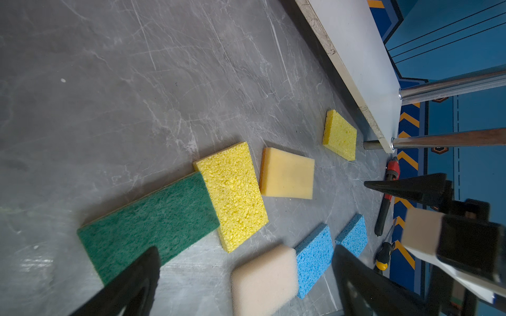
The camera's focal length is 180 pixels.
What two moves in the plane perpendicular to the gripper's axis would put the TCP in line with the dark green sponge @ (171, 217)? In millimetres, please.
It's 79 mm left and 50 mm down.

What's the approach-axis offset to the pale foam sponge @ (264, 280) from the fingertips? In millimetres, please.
86 mm from the fingertips.

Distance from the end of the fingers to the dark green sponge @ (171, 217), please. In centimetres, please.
It's 12.0 cm.

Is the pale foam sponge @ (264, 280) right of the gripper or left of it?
Right, that's it.

